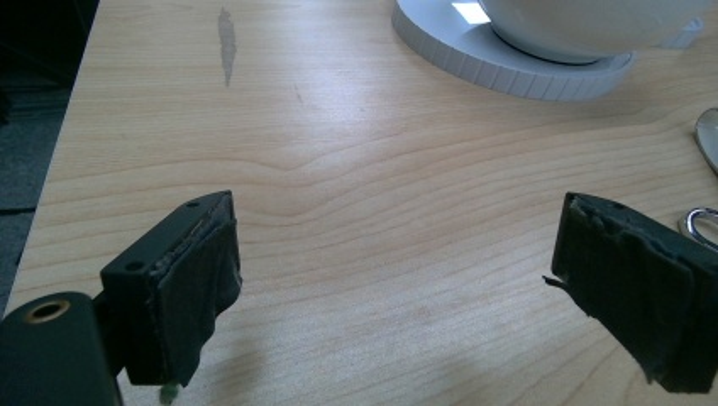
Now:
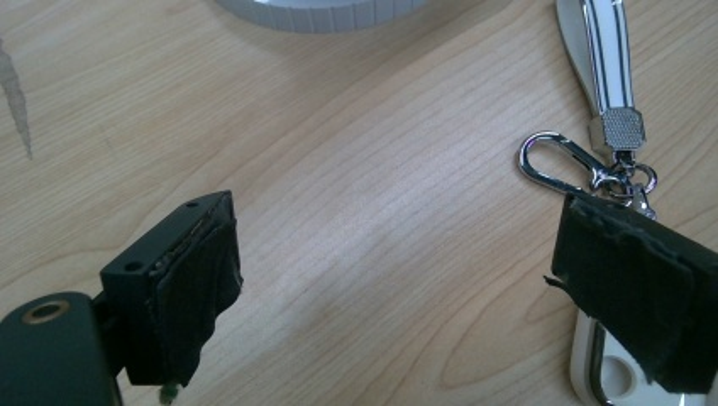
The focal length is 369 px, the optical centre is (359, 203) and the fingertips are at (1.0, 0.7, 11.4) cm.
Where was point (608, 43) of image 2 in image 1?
out of view
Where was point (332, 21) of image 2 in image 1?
[494, 78]
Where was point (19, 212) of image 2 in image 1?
[202, 116]
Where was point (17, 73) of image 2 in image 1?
[236, 35]
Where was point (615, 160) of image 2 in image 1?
out of view
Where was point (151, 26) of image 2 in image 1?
[355, 43]
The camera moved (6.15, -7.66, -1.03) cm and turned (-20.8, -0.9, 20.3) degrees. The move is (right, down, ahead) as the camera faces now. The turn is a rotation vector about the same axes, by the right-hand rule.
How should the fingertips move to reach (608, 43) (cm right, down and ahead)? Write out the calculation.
Same point in image 1: out of view, so can't triangulate
Estimated depth ≈ 15.2 cm
Right of the camera ≈ 10.4 cm
Down from the camera ≈ -6.7 cm
Offset = (right, down, depth) − fingertips = (10.4, -6.7, 15.2) − (1.0, 0.7, 11.4) = (9.4, -7.4, 3.8) cm
Between the fingers? no
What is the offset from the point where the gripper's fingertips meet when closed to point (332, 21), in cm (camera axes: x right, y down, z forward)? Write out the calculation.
Same point in image 1: (494, 78)
Lens distortion: small
Without the rotation = (494, 78) rotated by (20.8, 0.9, -20.3) degrees = (443, -156)
Shift in y = -156 − 21 = -177 px
Pixels from centre = -156 − 203 = -359 px
Depth = (focal length × move down − pixels from centre × move ahead) ÷ shift = (369 × (-7.66) − (-359) × (-1.03)) ÷ (-177) = (-2826.54 − 369.77) ÷ (-177) = -3196.31 ÷ (-177) = 18.1 cm
Right of the camera = (x − centre x) × depth ÷ focal length = (332 − 359) × 18.1 ÷ 369 = -1.3 cm
Down from the camera = (y − centre y) × depth ÷ focal length = (21 − 203) × 18.1 ÷ 369 = -8.9 cm
Offset = (right, down, depth) − fingertips = (-1.3, -8.9, 18.1) − (1.0, 0.7, 11.4) = (-2.3, -9.6, 6.7) cm
Between the fingers? no
